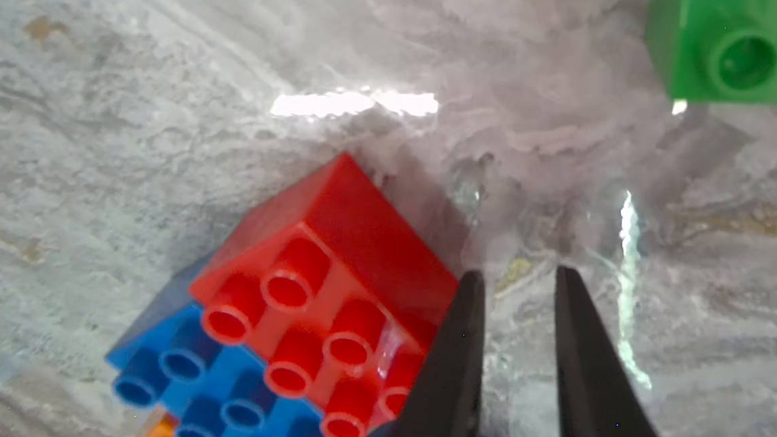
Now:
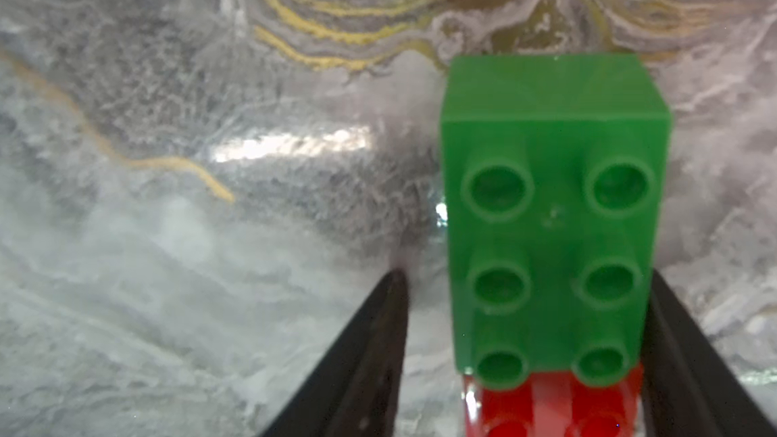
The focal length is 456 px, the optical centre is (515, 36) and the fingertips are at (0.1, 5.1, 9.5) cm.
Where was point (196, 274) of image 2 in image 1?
out of view
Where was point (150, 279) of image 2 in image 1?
out of view
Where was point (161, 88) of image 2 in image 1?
out of view
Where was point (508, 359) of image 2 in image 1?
[762, 49]
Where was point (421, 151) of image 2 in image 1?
out of view
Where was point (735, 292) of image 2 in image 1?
out of view
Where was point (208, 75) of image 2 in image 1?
out of view
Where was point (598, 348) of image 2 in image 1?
out of view
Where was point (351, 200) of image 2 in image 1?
out of view
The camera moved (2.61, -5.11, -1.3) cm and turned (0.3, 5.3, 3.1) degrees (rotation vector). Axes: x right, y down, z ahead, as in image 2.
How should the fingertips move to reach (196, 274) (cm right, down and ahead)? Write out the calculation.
Match in image 1: out of view, so can't triangulate
Depth by eye ≈ 9.3 cm
Right of the camera ≈ -6.5 cm
Down from the camera ≈ 4.5 cm
From the fingertips = (right, down, depth) - fingertips = (-6.5, 4.5, 9.3) - (0.1, 5.1, 9.5) = (-6.6, -0.6, -0.2) cm
Would closing now pinch that exact spot? no
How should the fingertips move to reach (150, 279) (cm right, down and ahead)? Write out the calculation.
Match in image 1: out of view, so can't triangulate
Depth by eye ≈ 9.3 cm
Right of the camera ≈ -7.5 cm
Down from the camera ≈ 4.6 cm
From the fingertips = (right, down, depth) - fingertips = (-7.5, 4.6, 9.3) - (0.1, 5.1, 9.5) = (-7.6, -0.5, -0.2) cm
Would closing now pinch that exact spot? no
